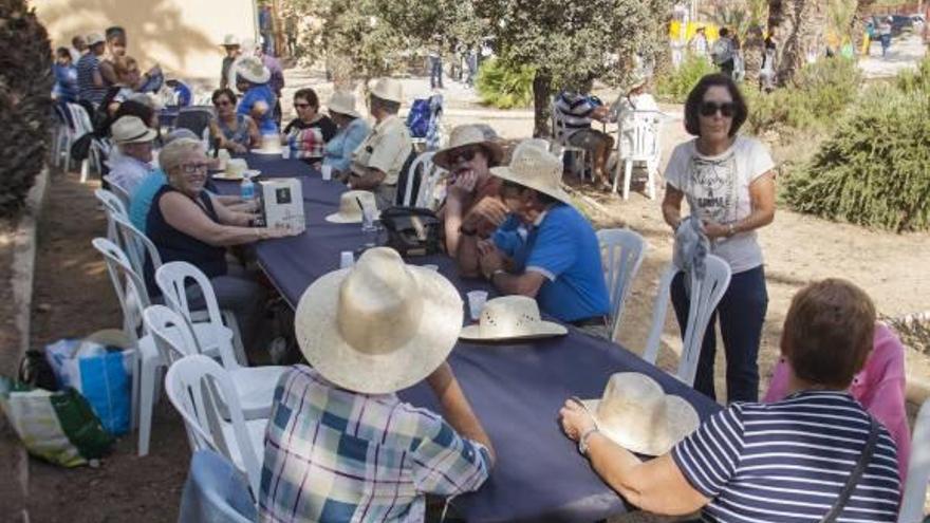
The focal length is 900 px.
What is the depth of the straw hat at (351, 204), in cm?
488.7
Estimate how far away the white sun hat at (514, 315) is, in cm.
294.5
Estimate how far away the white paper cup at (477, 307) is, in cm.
320.5
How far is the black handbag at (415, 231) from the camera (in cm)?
413.7
